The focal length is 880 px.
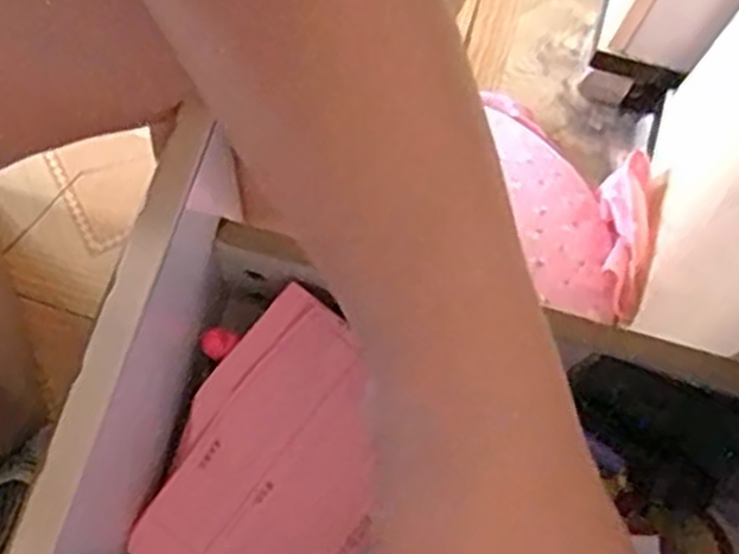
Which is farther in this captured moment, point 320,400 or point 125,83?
point 320,400

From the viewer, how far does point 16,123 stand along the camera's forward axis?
0.37 metres

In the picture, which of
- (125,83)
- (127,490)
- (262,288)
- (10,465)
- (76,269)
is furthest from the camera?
(76,269)

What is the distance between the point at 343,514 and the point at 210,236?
14.7cm

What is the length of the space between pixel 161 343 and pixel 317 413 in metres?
0.08

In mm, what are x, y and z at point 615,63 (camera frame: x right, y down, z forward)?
(194, -171, 748)

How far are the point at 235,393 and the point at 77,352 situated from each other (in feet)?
1.12

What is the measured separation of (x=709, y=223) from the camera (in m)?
0.80

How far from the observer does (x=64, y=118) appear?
0.37 m

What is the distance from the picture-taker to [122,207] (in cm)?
74.7

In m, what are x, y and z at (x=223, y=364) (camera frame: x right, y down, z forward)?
(-0.071, 0.043, 0.421)

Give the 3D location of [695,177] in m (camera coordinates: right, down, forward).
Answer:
(0.274, -0.084, 0.796)

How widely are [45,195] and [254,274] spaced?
0.39 metres

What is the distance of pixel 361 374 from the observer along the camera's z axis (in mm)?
426

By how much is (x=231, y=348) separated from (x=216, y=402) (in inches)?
1.08

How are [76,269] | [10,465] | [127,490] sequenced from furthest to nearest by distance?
[76,269] > [10,465] > [127,490]

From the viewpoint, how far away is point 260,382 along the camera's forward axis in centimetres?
42.3

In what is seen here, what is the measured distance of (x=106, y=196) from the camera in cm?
74.6

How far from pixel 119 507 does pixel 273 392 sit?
0.09 metres

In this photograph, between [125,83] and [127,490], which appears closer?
[125,83]

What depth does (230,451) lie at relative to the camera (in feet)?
1.38

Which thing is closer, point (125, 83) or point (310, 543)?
point (125, 83)

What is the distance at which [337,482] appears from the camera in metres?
0.42
